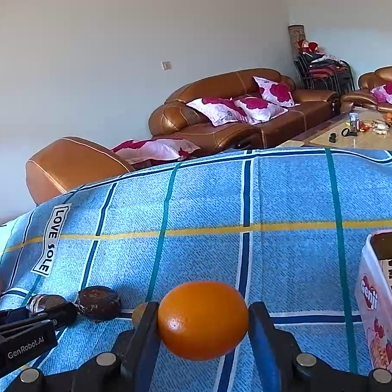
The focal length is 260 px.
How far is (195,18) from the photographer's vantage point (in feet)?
8.153

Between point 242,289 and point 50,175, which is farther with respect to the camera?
point 50,175

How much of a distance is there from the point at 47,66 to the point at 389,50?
157.65 inches

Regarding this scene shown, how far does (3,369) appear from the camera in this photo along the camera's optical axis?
92 mm

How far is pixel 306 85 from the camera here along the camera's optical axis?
3.331 m

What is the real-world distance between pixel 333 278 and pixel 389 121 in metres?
1.783

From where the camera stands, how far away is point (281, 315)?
15.8 cm

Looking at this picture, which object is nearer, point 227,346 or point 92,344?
point 227,346

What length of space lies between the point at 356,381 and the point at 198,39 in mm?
3100

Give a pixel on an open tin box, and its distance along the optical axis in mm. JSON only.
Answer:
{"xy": [385, 284], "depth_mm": 103}

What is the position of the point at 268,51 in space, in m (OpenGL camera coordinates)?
(0.980, 2.081, -3.220)

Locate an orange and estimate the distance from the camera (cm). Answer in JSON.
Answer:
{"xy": [202, 319], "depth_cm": 9.5}

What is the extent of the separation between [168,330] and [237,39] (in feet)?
11.471

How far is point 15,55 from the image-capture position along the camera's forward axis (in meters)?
1.541

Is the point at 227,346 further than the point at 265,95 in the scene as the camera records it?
No

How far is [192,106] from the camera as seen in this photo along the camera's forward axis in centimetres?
224.1

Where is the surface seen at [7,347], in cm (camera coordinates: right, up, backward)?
(-10.8, -7.9, -10.1)

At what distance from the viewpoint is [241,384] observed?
12.1 centimetres

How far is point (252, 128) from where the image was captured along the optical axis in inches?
77.75
